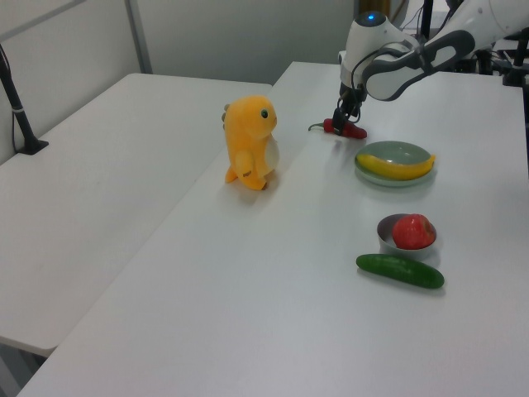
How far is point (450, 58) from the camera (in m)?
1.04
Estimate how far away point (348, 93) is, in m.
1.32
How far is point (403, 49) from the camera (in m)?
1.16
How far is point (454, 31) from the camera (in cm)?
101.4
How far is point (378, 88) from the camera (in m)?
1.14
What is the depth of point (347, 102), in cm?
134.1
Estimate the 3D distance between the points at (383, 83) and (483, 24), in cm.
23.1
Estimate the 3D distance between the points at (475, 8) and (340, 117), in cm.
44.4
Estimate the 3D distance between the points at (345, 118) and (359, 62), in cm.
18.9
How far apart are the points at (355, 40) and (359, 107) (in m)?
0.28
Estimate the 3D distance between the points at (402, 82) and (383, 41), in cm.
13.0
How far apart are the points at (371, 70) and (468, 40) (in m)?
0.21
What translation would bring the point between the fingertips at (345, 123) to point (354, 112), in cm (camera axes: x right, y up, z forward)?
2.6, 3.5, 1.2
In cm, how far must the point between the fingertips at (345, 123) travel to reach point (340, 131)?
5.1
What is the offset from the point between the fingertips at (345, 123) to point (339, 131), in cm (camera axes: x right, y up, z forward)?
-2.5, -2.9, -4.0
